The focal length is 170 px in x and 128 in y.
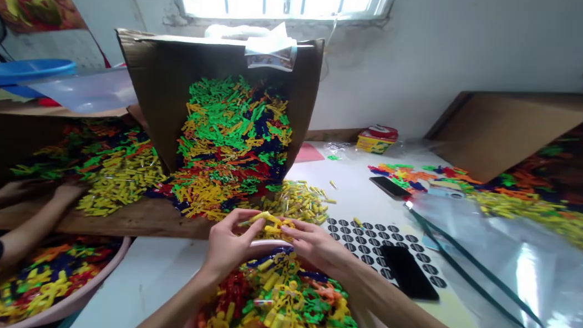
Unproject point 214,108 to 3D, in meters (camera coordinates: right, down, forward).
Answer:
(-0.342, -0.327, 0.751)

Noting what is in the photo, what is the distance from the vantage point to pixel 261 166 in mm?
723

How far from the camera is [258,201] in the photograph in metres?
0.629

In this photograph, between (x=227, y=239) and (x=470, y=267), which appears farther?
(x=470, y=267)

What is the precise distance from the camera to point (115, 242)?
443mm

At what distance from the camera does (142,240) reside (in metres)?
0.424

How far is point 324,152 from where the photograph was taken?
3.493 ft

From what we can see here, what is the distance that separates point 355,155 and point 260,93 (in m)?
0.672

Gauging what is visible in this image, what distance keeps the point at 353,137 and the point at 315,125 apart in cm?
25.6

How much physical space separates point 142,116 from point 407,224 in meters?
0.955

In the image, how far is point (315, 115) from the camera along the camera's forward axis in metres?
1.115

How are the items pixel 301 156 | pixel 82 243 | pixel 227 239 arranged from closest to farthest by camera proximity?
pixel 227 239 → pixel 82 243 → pixel 301 156

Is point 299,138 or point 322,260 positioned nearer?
point 322,260

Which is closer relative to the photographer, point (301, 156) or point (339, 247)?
point (339, 247)

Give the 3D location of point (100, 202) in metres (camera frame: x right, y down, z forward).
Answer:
(-0.653, 0.172, 0.480)

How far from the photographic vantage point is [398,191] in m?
0.809

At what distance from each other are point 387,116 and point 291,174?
0.749m

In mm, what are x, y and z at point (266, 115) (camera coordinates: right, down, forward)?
(-112, -276, 773)

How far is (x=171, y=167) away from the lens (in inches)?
24.97

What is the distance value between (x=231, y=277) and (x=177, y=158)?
615 millimetres

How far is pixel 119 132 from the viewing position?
2.377ft

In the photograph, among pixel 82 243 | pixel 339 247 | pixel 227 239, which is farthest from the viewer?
pixel 82 243

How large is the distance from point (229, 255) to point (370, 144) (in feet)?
3.580
